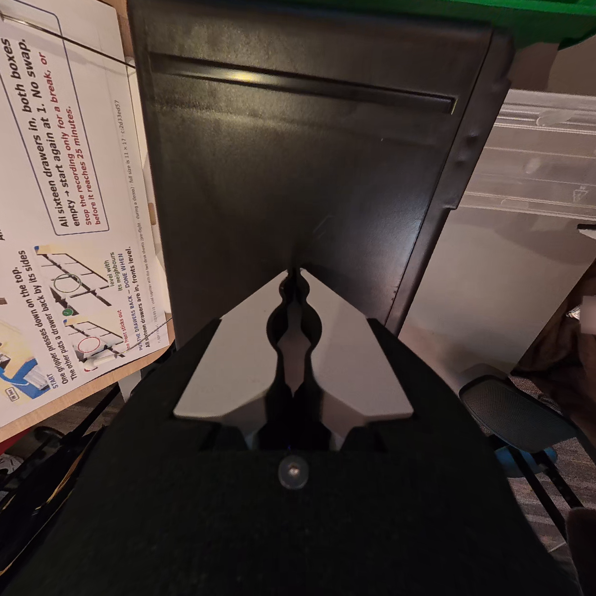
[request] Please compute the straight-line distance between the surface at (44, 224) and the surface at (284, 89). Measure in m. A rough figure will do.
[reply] 0.19 m
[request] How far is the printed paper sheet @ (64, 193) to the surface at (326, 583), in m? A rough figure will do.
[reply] 0.25 m
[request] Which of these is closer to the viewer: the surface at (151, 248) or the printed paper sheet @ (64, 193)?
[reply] the printed paper sheet @ (64, 193)
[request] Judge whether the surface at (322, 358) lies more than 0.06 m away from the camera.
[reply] yes
